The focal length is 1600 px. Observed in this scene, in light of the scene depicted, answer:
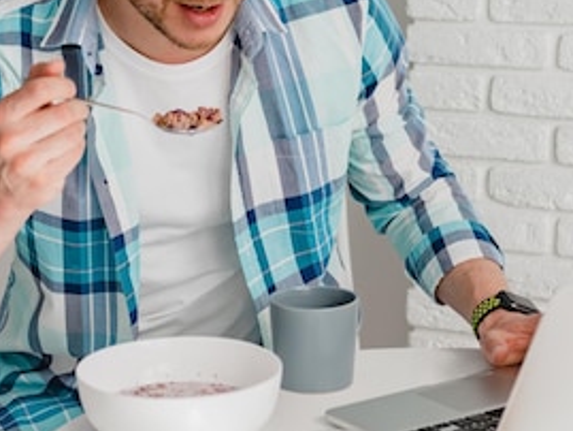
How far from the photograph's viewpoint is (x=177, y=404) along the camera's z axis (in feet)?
4.08

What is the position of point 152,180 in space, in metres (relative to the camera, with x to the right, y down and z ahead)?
(-0.14, -0.04, 1.68)

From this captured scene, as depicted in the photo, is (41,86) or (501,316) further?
(501,316)

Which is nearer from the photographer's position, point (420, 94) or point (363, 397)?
point (363, 397)

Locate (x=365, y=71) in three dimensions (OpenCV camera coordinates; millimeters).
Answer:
(89, -163, 1810)

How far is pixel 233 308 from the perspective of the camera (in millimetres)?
1731

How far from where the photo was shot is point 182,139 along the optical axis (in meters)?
1.69

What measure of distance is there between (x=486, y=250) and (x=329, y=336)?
36 cm

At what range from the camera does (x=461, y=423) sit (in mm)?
1369

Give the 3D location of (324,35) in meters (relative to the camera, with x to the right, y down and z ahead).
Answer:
(0.04, -0.20, 1.77)

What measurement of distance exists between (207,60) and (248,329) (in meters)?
0.29

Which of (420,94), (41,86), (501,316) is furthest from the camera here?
(420,94)

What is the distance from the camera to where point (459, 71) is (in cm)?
228

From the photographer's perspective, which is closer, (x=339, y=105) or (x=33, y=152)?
(x=33, y=152)

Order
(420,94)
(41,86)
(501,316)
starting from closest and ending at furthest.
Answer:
(41,86) → (501,316) → (420,94)

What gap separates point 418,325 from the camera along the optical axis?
2.39m

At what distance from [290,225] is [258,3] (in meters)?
0.24

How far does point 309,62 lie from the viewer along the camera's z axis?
5.74 feet

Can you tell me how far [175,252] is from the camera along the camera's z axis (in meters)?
1.71

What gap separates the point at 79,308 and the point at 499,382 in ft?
1.50

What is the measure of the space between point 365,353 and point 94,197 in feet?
1.06

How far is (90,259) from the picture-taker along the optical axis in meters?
1.67

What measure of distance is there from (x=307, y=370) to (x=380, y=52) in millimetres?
506
